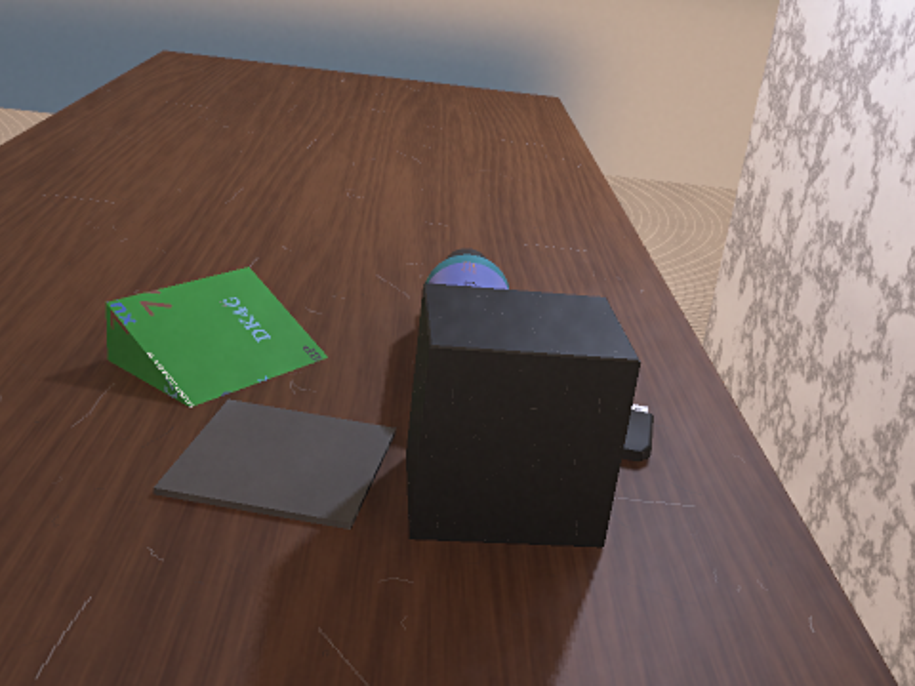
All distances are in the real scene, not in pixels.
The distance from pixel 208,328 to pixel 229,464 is 111 millimetres.
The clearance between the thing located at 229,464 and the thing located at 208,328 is 9 millimetres.
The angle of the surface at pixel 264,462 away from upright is 90 degrees.
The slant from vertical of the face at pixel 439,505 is 0 degrees.
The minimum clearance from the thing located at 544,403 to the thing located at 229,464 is 9 millimetres.
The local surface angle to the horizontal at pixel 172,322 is 26 degrees.
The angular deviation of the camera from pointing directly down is 66 degrees.
